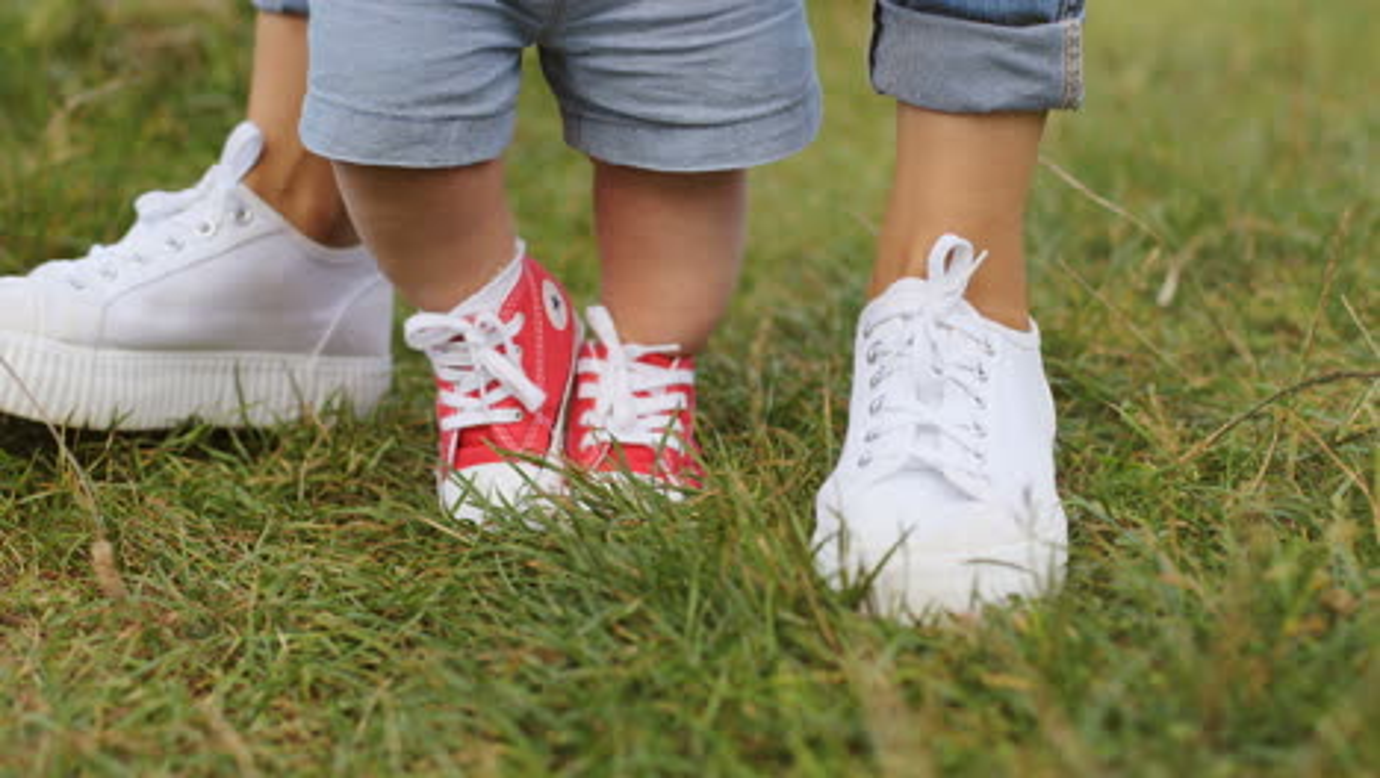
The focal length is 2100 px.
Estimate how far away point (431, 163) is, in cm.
90.5
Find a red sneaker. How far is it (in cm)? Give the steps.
Location: (499, 393)
Edge pixels: (482, 520), (520, 251)
Size in the image = sqrt((520 - 482)**2 + (520 - 251)**2) = 272 px
Physical size ~ 12.6 cm
Depth = focal length * physical size / size in the image = 2100 * 12.6 / 272 = 97.3 cm
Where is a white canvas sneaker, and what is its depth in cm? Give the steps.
Location: (945, 455)
Edge pixels: (942, 611), (945, 237)
Size in the image = sqrt((945 - 942)**2 + (611 - 237)**2) = 374 px
Physical size ~ 15.7 cm
Depth = focal length * physical size / size in the image = 2100 * 15.7 / 374 = 88.2 cm
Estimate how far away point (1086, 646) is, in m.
0.797
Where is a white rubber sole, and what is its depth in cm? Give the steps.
Location: (939, 573)
Edge pixels: (818, 564), (1063, 576)
Size in the image = sqrt((1063 - 818)**2 + (576 - 564)**2) = 245 px
Physical size ~ 9.8 cm
Depth = focal length * physical size / size in the image = 2100 * 9.8 / 245 = 84.0 cm
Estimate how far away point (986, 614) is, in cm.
82.4
